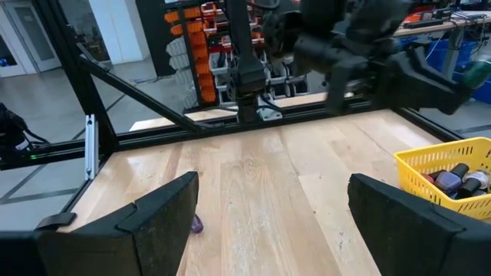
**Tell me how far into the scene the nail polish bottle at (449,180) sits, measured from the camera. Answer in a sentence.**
From the lens, the nail polish bottle at (449,180) is about 34.1 centimeters away.

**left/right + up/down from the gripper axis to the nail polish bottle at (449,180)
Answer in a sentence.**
You point straight at the nail polish bottle at (449,180) after moving 27.2 centimeters right and 11.9 centimeters down.

